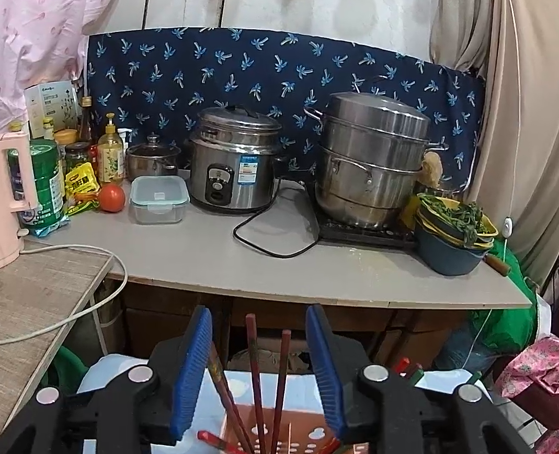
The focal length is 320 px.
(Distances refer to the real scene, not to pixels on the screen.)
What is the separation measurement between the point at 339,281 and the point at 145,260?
0.409 m

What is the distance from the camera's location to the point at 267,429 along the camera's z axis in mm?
273

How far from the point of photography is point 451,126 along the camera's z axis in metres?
0.982

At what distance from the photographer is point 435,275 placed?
0.752 metres

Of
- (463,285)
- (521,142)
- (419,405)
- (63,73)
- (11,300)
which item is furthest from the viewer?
(521,142)

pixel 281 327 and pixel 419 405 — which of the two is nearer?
pixel 419 405

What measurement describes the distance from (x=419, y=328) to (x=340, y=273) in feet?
1.171

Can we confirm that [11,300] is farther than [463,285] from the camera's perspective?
No

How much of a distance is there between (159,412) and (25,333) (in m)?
0.449

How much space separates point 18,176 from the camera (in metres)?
0.486

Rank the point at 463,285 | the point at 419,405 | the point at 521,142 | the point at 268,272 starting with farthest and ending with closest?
the point at 521,142 > the point at 463,285 > the point at 268,272 > the point at 419,405

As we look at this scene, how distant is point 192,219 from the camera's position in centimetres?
80.8

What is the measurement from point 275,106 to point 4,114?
834 mm

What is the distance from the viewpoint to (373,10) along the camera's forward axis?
37.95 inches

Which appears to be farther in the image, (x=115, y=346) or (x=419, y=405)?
(x=115, y=346)

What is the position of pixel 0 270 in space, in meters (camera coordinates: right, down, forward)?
(-0.526, 0.083, 0.436)

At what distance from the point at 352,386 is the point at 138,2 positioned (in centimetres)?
130.0

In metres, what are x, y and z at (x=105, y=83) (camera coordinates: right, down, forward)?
(-0.608, -0.515, 0.940)

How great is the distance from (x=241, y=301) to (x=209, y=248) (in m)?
0.142

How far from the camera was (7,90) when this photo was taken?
0.561 meters

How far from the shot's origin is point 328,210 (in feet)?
2.757

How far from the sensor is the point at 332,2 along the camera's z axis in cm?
94.9

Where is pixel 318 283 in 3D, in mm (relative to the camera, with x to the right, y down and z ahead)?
(81, 115, 652)
